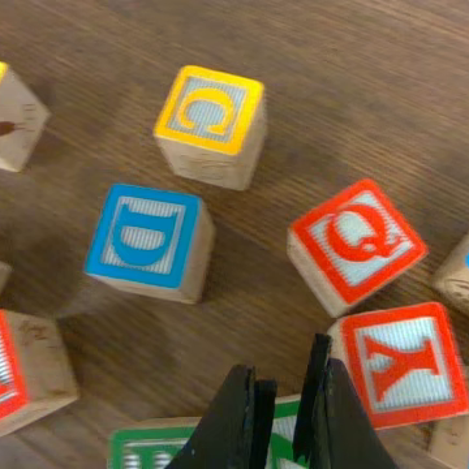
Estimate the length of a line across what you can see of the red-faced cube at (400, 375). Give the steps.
Actual size ≈ 3.0 cm
Opposite edges: (388, 310), (409, 424)
Size in pixels = √((409 − 388)² + (424 − 310)²) = 116 px
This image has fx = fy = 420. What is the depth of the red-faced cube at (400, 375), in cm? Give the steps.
Depth = focal length × actual size ÷ size in pixels = 420 × 3.0 ÷ 116 = 10.9 cm
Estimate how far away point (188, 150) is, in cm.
14.4
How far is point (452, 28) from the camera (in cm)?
18.7
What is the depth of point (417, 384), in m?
0.113
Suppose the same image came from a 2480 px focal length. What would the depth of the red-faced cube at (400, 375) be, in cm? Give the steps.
Depth = focal length × actual size ÷ size in pixels = 2480 × 3.0 ÷ 116 = 64.1 cm
